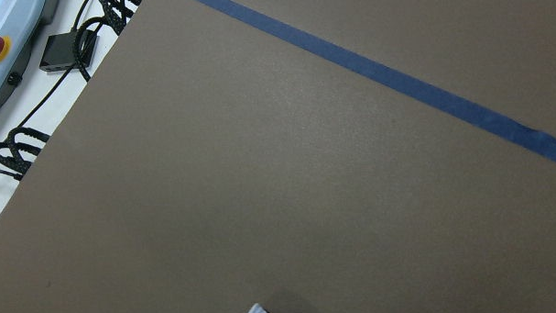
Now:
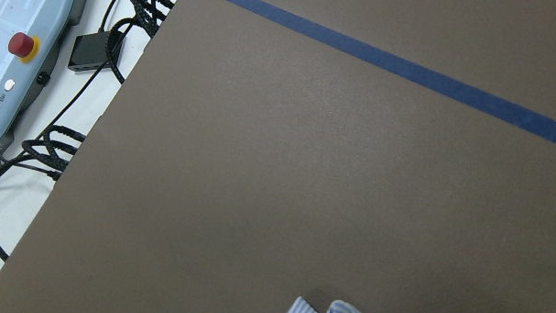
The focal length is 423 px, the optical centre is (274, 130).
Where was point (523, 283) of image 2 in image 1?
[481, 287]
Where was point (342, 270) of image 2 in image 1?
[301, 275]
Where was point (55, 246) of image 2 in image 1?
[14, 252]
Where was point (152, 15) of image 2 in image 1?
[121, 14]
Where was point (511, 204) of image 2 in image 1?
[470, 206]
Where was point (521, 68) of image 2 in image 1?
[482, 67]
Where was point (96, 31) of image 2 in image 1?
[69, 31]
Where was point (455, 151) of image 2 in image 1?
[416, 152]
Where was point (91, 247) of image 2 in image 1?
[50, 252]
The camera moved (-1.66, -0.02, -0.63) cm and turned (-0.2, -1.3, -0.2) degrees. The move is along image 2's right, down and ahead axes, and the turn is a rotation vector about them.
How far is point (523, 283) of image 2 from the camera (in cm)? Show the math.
In image 1: (481, 287)
Lens distortion: small
Corrected for the turn = (481, 287) rotated by (0.2, 1.3, 0.2) degrees = (492, 288)
Disparity in x = 492 - 523 = -31 px
Pixels from centre = 492 - 274 = 218 px
Depth = (focal length * move right - pixels from centre * move ahead) / disparity = (423 * (-1.66) - 218 * (-0.63)) / (-31) = (-702.18 - (-137.34)) / (-31) = -564.84 / (-31) = 18.2 cm
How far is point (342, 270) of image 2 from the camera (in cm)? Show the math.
In image 1: (301, 275)
Lens distortion: small
Corrected for the turn = (301, 275) rotated by (0.2, 1.3, 0.2) degrees = (310, 274)
Disparity in x = 310 - 342 = -32 px
Pixels from centre = 310 - 274 = 36 px
Depth = (focal length * move right - pixels from centre * move ahead) / disparity = (423 * (-1.66) - 36 * (-0.63)) / (-32) = (-702.18 - (-22.68)) / (-32) = -679.5 / (-32) = 21.2 cm
